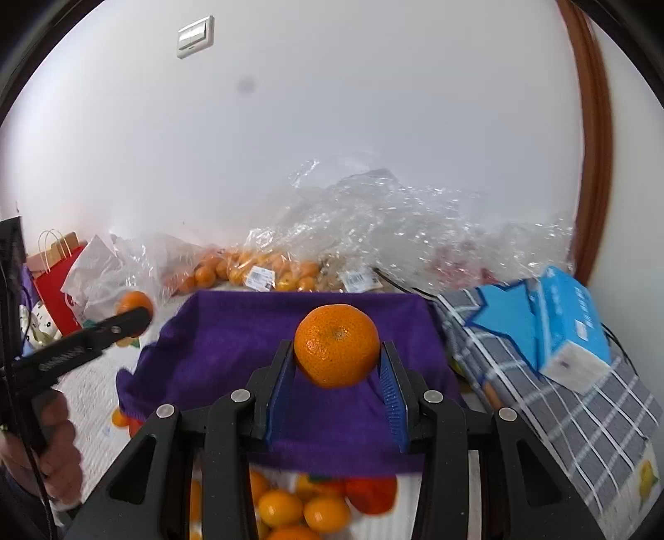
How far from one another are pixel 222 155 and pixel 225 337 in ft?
1.108

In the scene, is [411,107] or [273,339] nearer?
[273,339]

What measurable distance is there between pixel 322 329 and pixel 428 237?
0.341 meters

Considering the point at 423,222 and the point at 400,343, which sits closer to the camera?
the point at 400,343

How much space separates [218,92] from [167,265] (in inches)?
13.09

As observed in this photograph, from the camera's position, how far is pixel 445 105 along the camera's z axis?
12.71 inches

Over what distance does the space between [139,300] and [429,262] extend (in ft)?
1.245

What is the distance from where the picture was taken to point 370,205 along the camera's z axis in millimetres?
405

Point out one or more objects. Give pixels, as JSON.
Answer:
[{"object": "checked cloth", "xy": [581, 416]}, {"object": "blue tissue box", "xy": [569, 328]}]

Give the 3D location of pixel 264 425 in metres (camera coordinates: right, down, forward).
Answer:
(-0.021, 0.042, 0.065)

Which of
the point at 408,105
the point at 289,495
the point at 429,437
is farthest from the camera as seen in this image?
the point at 408,105

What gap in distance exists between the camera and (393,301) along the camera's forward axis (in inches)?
12.71

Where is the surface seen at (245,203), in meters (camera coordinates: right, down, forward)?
(-0.176, -0.153, 0.454)

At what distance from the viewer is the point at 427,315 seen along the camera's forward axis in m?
0.286

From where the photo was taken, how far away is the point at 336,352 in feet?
0.338

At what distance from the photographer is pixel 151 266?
1.003 feet

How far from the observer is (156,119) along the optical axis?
0.367 meters

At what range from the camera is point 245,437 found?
6.2 cm
